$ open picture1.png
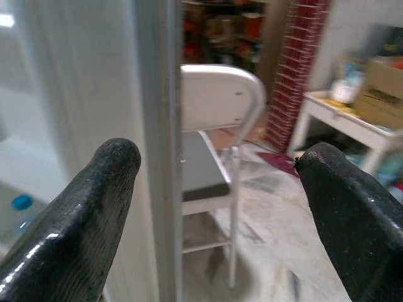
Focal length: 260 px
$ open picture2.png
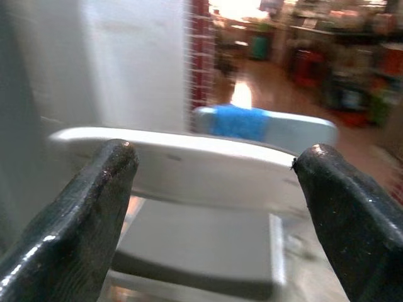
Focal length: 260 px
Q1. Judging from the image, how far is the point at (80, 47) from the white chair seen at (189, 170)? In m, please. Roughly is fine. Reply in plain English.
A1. Estimated: 0.67 m.

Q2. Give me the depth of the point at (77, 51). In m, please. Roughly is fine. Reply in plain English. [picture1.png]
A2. Roughly 0.21 m from the viewpoint.

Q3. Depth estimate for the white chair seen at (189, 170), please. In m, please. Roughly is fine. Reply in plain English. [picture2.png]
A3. Maybe 0.32 m.

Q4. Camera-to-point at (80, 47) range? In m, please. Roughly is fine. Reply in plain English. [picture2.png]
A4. The camera is 0.77 m from the point at (80, 47).

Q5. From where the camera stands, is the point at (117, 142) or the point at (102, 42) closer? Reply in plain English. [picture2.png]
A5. Closer: the point at (117, 142)

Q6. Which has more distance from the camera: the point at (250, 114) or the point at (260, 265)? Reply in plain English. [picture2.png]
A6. I think the point at (250, 114).

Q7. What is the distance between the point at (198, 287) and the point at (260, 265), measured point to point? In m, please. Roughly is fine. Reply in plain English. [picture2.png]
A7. 0.14 m or so.

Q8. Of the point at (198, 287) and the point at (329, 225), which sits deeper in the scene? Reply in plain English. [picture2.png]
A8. The point at (198, 287) sits farther back.

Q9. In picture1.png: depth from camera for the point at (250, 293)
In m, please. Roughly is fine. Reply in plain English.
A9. I'd estimate 0.88 m.

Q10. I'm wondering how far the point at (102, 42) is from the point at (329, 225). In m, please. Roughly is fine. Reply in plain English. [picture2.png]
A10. Looks like 0.90 m.

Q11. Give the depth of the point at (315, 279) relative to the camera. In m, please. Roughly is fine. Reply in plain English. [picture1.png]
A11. Roughly 0.93 m.

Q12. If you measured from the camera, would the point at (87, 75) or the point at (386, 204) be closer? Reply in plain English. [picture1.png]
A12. The point at (386, 204) is nearer.

